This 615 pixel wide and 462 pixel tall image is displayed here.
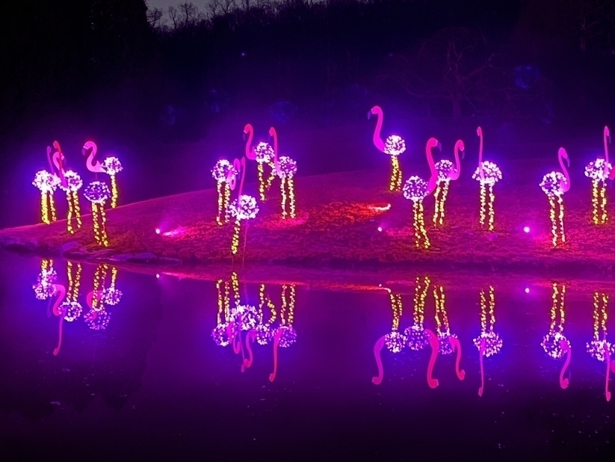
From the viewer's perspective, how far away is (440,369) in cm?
894

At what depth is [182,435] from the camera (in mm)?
7363

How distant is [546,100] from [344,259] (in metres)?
12.7

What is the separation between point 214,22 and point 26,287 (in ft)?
99.4

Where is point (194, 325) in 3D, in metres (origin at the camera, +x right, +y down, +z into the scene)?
(-1.26, 1.05, 11.28)

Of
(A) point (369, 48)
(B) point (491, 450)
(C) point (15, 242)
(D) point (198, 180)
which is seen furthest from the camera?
(A) point (369, 48)

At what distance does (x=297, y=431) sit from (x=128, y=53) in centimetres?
2369

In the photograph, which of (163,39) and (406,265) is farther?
(163,39)

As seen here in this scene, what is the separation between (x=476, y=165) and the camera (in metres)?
20.7

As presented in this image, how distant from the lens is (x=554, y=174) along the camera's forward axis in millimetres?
15224

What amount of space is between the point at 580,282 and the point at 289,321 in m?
4.47

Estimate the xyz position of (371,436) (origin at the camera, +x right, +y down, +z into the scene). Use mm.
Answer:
(465, 1465, 7145)

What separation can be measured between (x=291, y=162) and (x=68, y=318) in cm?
676

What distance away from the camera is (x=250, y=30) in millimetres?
41758

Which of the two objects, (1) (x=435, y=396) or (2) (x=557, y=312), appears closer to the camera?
(1) (x=435, y=396)

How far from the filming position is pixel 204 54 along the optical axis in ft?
129

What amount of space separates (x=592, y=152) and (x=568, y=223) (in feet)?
17.4

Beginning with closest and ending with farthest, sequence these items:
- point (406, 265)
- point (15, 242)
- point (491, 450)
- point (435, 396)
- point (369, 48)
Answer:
point (491, 450) → point (435, 396) → point (406, 265) → point (15, 242) → point (369, 48)

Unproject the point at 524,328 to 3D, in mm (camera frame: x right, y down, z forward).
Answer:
(2337, 1052, 10548)

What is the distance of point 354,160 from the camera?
2396 cm

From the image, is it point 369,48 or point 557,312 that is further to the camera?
point 369,48

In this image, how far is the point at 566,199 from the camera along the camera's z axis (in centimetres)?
1696

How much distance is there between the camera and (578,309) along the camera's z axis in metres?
11.5
